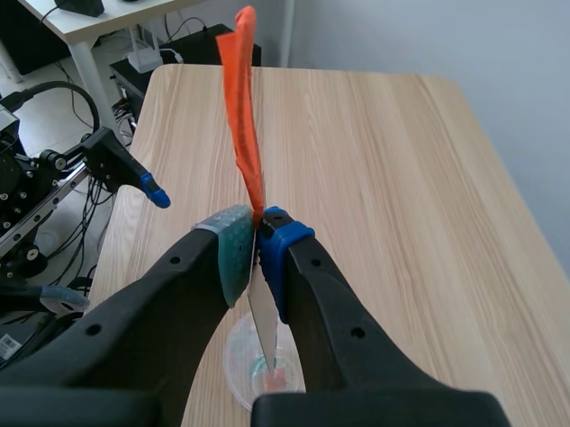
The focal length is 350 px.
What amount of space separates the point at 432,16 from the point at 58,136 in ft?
4.84

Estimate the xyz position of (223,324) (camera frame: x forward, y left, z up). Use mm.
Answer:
(393, 68, -124)

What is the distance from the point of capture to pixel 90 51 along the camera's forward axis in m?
0.75

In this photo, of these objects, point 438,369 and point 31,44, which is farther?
point 31,44

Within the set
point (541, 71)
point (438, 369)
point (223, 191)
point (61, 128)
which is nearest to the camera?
point (438, 369)

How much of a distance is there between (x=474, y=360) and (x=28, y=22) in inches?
82.66

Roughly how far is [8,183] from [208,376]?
25.0 centimetres

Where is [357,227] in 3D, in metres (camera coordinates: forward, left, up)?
(0.484, -0.100, -0.020)

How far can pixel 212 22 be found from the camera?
129.4 centimetres

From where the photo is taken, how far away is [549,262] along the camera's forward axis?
0.47 m

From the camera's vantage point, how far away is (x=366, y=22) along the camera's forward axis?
1.03 m

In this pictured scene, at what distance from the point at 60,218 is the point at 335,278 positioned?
1.38 meters

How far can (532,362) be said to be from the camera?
0.39m

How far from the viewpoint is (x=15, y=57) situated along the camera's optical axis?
1634mm

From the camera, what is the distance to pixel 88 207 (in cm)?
125.2

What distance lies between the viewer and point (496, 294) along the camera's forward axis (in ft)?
1.43

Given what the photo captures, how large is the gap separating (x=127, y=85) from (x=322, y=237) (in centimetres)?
87.8

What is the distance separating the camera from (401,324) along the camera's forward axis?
1.332 feet

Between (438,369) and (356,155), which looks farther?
(356,155)

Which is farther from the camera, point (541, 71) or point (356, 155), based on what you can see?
point (541, 71)

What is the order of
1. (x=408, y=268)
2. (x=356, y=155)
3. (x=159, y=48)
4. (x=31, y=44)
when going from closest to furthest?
(x=408, y=268) → (x=356, y=155) → (x=159, y=48) → (x=31, y=44)

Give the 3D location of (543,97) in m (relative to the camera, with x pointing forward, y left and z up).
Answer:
(0.741, -0.558, 0.251)

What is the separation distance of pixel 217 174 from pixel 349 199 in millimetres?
197
